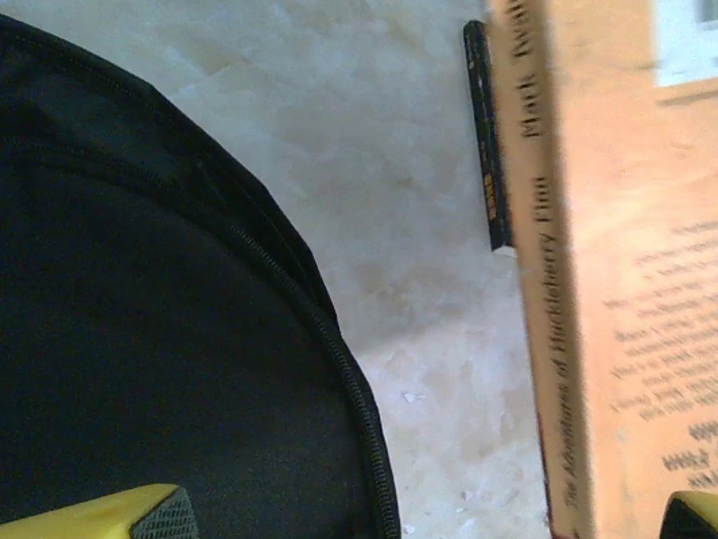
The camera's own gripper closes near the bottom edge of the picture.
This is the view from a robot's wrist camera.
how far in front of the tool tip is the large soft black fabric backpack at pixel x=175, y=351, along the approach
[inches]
3.5 in
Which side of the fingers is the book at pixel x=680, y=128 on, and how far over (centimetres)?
right: 5.9 cm
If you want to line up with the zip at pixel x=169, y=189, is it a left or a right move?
left
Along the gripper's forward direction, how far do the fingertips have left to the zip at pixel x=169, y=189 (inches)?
5.2 in
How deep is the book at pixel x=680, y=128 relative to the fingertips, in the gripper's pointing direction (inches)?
2.4 in
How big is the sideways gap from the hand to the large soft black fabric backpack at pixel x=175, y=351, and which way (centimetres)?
left: 8.6 cm
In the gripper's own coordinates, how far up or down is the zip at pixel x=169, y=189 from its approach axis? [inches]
up: 1.1 in
